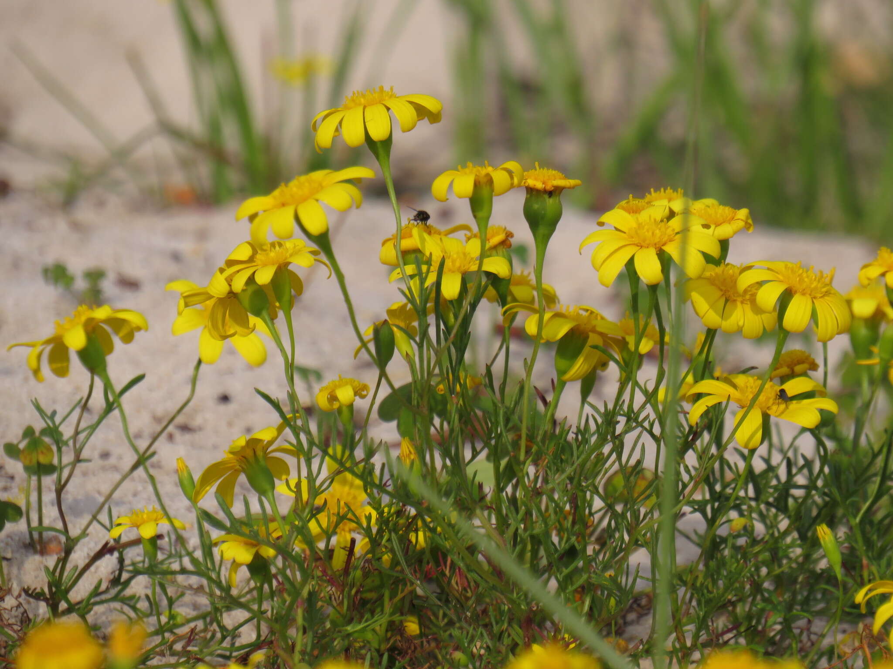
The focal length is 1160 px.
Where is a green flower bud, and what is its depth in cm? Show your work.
Pixel: (829, 548)
Edge pixels: (822, 524), (841, 579)
Apparent size = sqrt((841 - 822)^2 + (579 - 524)^2) = 58 px
True size ≈ 1.0 cm
Depth = focal length * true size / apparent size = 1160 * 1.0 / 58 = 20.0 cm
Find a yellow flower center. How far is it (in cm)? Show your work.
Pixel: (806, 280)
Edge pixels: (775, 270), (833, 289)
Apparent size = sqrt((833 - 775)^2 + (289 - 270)^2) = 61 px
True size ≈ 1.0 cm
Depth = focal length * true size / apparent size = 1160 * 1.0 / 61 = 19.0 cm
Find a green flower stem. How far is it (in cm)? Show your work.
Pixel: (535, 343)
Edge pixels: (521, 465), (547, 238)
Apparent size = sqrt((547 - 521)^2 + (465 - 238)^2) = 228 px
True size ≈ 3.9 cm
Depth = focal length * true size / apparent size = 1160 * 3.9 / 228 = 19.8 cm
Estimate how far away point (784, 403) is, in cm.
20.2
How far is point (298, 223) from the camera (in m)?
0.184
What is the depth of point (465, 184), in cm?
19.7
